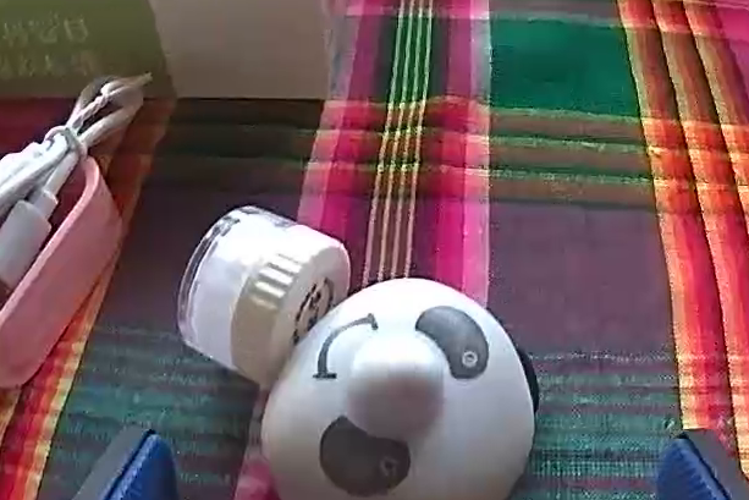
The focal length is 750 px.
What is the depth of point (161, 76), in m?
0.167
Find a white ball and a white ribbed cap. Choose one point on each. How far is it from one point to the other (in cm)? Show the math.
White ball: at (398, 428), depth ≈ 10.5 cm
White ribbed cap: at (263, 274), depth ≈ 11.4 cm
Offset across the image ≈ 3.0 cm
Depth offset = 11.4 − 10.5 = 0.9 cm
Total distance = √(offset across the image² + depth offset²) = √(3.0² + 0.9²) = 3.1 cm
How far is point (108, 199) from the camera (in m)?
0.143
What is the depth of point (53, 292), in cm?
13.1
